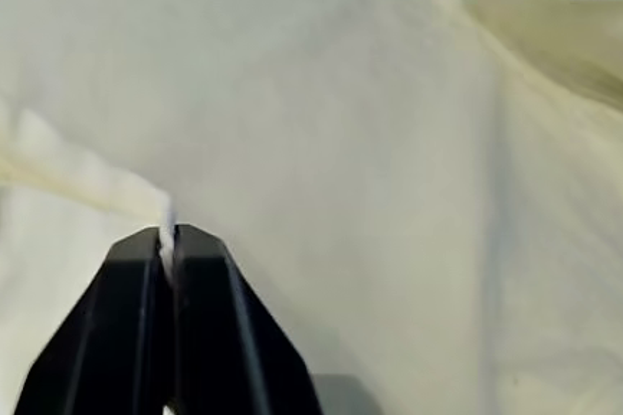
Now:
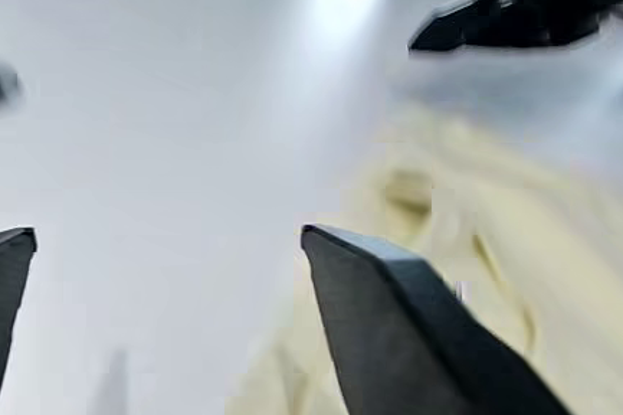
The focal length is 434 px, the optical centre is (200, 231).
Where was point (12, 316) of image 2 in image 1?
on the gripper
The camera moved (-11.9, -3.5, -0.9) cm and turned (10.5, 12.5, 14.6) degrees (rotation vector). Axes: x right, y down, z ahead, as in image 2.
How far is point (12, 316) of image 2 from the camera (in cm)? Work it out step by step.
In image 1: it moves with the camera, so can't triangulate
Depth ≈ 9.2 cm
